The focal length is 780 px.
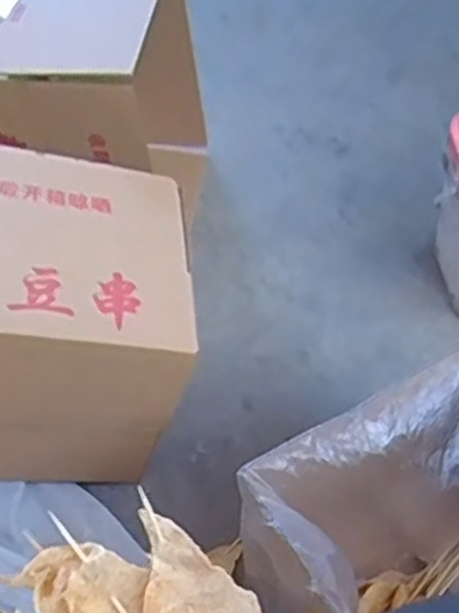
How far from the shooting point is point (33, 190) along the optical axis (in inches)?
31.49

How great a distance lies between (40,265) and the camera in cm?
73.4

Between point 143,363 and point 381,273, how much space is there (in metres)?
0.486

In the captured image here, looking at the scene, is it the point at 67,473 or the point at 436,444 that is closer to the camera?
the point at 436,444

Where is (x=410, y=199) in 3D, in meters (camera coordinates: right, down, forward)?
(0.271, -0.155, 1.177)

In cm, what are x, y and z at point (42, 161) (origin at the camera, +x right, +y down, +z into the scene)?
(-18.4, -13.9, 82.6)

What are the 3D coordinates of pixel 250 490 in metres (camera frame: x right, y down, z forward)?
(0.017, 0.154, 0.636)

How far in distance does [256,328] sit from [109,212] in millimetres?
320

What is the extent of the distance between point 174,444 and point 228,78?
2.245 ft

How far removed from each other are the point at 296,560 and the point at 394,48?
109.7 cm

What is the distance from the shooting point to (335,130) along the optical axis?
51.45 inches

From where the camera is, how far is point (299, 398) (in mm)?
977

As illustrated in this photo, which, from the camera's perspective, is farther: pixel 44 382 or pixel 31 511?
pixel 31 511

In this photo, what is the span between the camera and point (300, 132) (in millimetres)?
1310

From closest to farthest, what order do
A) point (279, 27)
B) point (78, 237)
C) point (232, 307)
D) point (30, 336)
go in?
point (30, 336)
point (78, 237)
point (232, 307)
point (279, 27)

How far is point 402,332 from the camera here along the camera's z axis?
1040 mm

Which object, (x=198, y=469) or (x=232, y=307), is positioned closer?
(x=198, y=469)

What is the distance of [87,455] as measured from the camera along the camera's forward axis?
33.71 inches

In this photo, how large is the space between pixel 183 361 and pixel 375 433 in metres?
0.193

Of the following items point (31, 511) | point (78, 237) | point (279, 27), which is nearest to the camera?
point (78, 237)

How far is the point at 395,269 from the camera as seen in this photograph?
1107mm

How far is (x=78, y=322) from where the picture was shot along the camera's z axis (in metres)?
0.711

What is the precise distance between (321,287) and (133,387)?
1.359 ft
